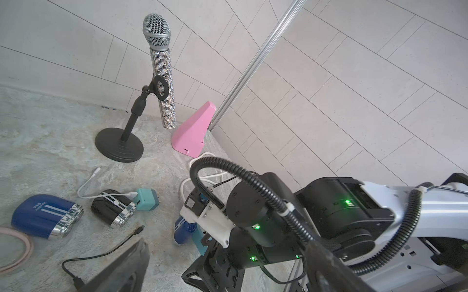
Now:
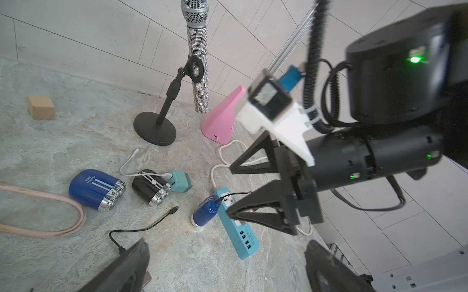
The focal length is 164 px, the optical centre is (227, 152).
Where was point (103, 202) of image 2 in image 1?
[55, 230]
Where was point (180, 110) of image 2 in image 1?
[149, 124]
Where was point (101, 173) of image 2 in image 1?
[53, 198]
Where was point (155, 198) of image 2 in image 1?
[117, 219]
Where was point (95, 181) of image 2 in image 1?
[46, 208]
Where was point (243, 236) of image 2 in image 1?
hidden
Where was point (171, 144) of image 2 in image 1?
[138, 160]
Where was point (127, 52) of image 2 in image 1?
[88, 67]
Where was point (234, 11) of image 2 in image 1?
[201, 32]
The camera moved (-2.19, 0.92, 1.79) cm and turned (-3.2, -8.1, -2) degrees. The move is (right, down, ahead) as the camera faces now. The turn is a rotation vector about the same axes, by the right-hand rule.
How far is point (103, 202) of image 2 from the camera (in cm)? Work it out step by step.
In image 1: (55, 230)
Lens distortion: small, but non-square pixels can throw off triangulation
Estimated depth ≈ 26.4 cm
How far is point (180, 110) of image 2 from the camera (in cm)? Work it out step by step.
In image 1: (149, 124)
Lens distortion: small
With the camera's turn undone = (149, 124) rotated by (3.2, 8.1, 2) degrees = (176, 114)
Parallax in x = 176 − 180 = -4 px, too small to triangulate
Estimated depth ≈ 62.0 cm
